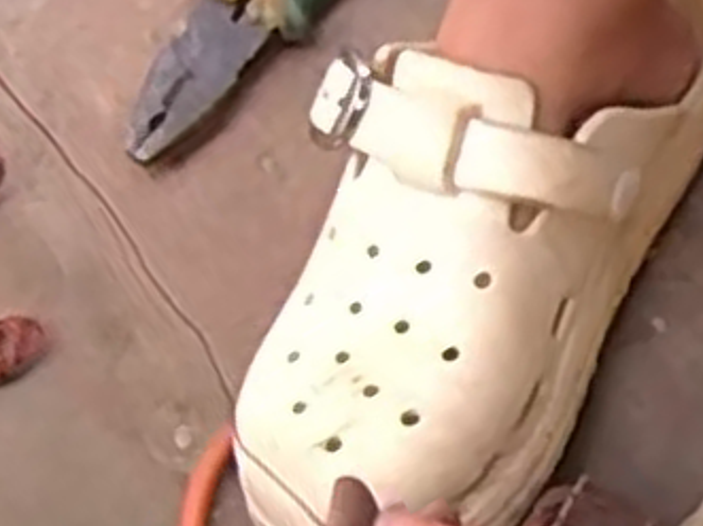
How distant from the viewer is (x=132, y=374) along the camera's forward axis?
0.51 meters

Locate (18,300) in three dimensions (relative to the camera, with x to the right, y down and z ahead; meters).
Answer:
(-0.124, 0.014, 0.522)

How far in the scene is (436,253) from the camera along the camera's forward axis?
42.8 centimetres

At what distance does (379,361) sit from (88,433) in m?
0.14

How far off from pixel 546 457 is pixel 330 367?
0.08 m

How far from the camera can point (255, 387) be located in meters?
0.45

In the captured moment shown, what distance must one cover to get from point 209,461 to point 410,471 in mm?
109

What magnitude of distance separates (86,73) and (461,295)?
200mm

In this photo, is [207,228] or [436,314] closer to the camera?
[436,314]

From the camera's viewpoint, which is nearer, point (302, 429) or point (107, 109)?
point (302, 429)

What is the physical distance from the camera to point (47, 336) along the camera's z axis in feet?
1.69

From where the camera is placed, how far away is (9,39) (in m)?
0.55

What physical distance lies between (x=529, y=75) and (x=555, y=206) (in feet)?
0.13

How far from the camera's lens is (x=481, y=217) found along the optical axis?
42.5 centimetres

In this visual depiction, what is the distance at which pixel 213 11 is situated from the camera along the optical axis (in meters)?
0.53

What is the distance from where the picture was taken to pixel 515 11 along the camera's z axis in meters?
0.41

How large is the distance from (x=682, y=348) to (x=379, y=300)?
13.4 cm

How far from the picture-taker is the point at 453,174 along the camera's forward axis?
42.2cm

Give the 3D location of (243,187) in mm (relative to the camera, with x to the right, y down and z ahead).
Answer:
(-41, -29, 529)

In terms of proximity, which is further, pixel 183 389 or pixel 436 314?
pixel 183 389

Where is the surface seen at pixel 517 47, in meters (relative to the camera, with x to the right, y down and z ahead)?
(0.050, -0.065, 0.414)
